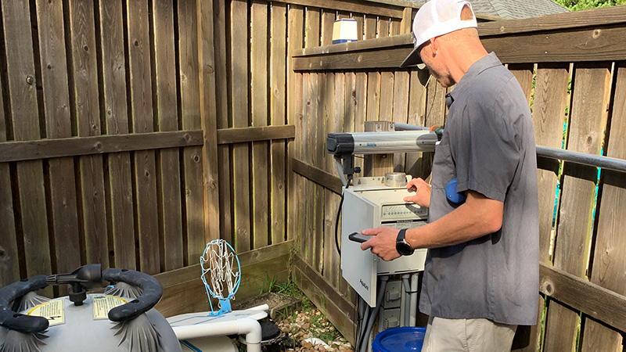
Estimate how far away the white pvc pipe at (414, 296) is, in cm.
265.6
